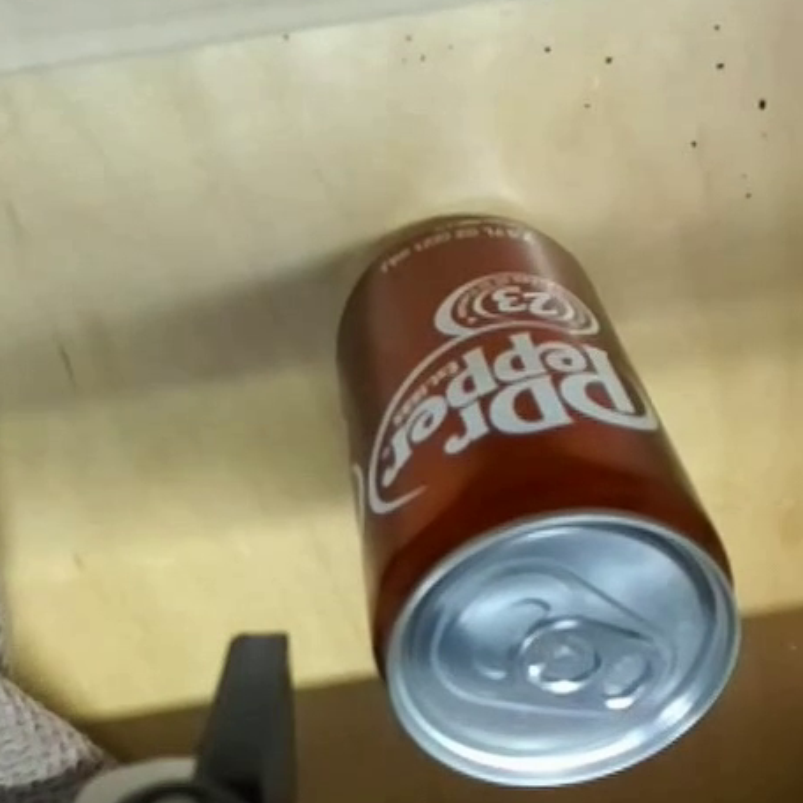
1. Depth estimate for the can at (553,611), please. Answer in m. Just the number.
0.192
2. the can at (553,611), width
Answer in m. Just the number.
0.051
